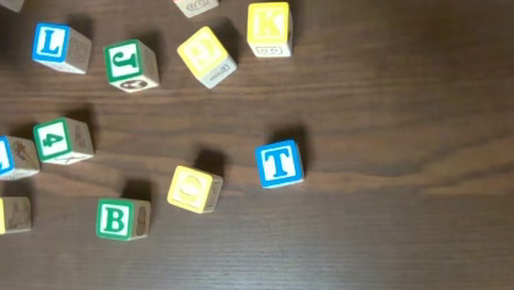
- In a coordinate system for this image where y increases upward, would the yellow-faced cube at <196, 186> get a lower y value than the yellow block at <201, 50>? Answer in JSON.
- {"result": "yes"}
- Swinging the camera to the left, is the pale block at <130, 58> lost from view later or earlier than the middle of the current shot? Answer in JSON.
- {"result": "later"}
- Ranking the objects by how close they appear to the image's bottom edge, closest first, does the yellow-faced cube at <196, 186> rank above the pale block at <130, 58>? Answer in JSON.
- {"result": "yes"}
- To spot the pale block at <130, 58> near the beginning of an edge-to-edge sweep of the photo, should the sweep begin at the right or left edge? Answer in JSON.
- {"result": "left"}
